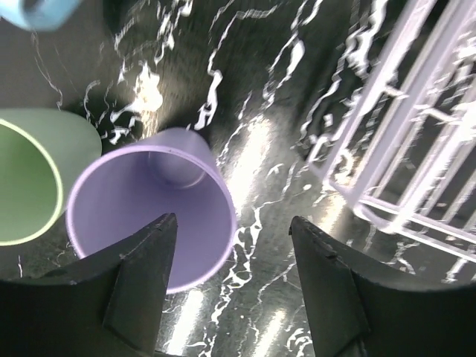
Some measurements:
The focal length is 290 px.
What's the fingertip-to-target distance if the target is the light blue mug at (47, 15)? Reply in plain English. About 6.3 inches.
What is the remaining forward travel for the fingers to reach the purple cup at (166, 172)? Reply in plain English. Roughly 4.0 inches.
What is the distance that the fingertips are from the green cup at (48, 145)? Reply in plain English. The fingertips are 4.4 inches from the green cup at (48, 145).
lateral delta fingertips to the purple cup at (166, 172)
Reply in plain English. I'd say 2.7 inches to the left.
